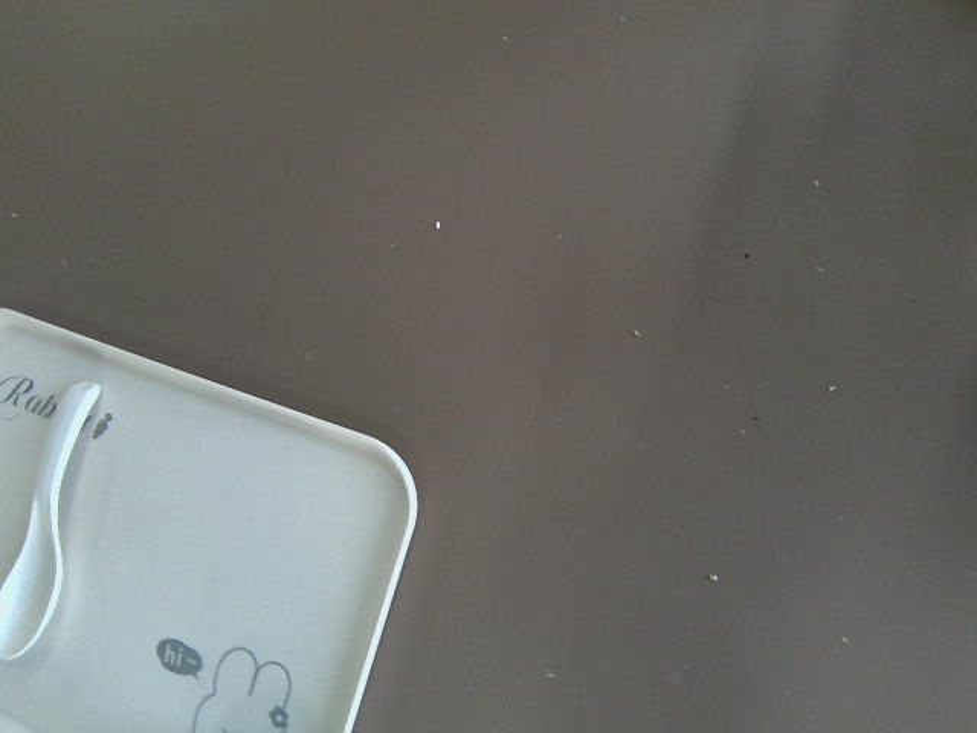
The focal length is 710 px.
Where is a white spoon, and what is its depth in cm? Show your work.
Position in the image: (32, 587)
Opposite edges: (13, 658), (82, 381)
Size in pixels = √((82 - 13)² + (658 - 381)²) = 285 px
Real size ≈ 15.0 cm
Depth = focal length · real size / size in pixels = 710 · 15.0 / 285 = 37.4 cm
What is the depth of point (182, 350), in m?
0.39
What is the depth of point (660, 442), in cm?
31.8
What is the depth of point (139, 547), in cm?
37.5
